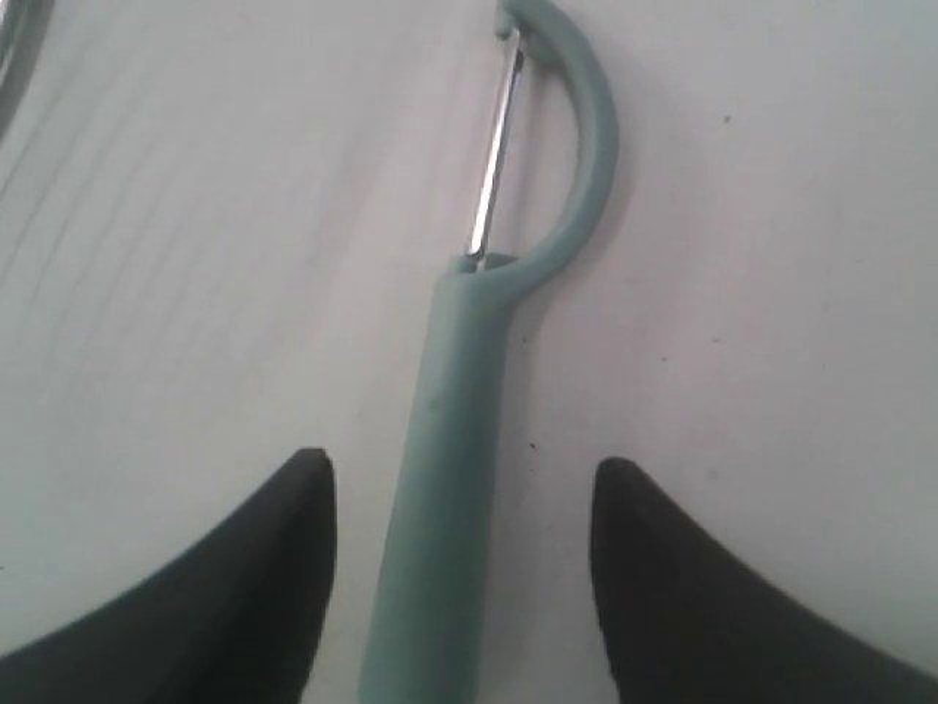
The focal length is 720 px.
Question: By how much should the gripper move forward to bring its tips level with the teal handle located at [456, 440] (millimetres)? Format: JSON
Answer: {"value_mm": 29}

